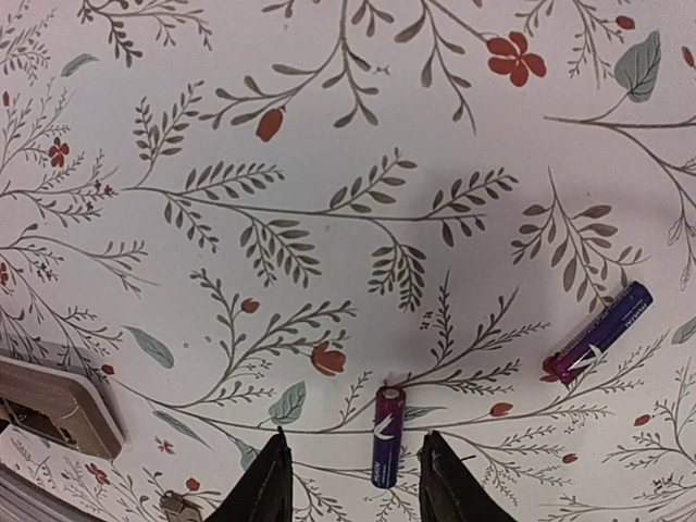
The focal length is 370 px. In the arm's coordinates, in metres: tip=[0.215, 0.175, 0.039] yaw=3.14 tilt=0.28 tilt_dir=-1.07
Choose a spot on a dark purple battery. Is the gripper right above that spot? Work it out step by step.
Dark purple battery: pixel (389, 405)
Where the gripper would land: (366, 390)
Offset right in the picture ~ 0.009 m
Offset up in the picture ~ 0.000 m
Picture right, in the arm's axes = (cos(yaw), sin(yaw)) = (cos(3.14), sin(3.14)) = (-1.000, 0.002)
Picture up, in the arm's axes = (-sin(yaw), cos(yaw)) = (-0.002, -1.000)
Move = offset right * picture right + offset up * picture up = 0.009 * (-1.000, 0.002) + 0.000 * (-0.002, -1.000) = (-0.009, 0.000) m
Target = tip + move = (0.215, 0.175) + (-0.009, 0.000) = (0.206, 0.175) m
Length of the move = sqrt((-0.009)**2 + 0.000**2) = 0.009 m
Lined up (within 0.02 m)? 0.009 < 0.02, so yes
